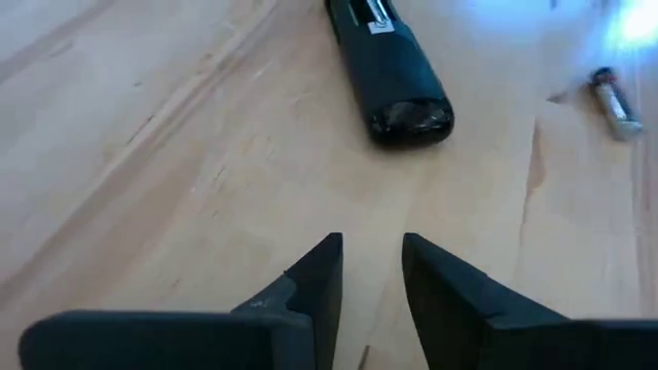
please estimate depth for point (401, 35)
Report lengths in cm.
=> It's about 17.5 centimetres away.
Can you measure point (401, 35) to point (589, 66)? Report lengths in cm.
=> Best guess: 11.7 centimetres.
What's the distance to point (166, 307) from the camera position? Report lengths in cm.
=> Its depth is about 12.1 centimetres.
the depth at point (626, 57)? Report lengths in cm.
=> Close to 19.9 centimetres.
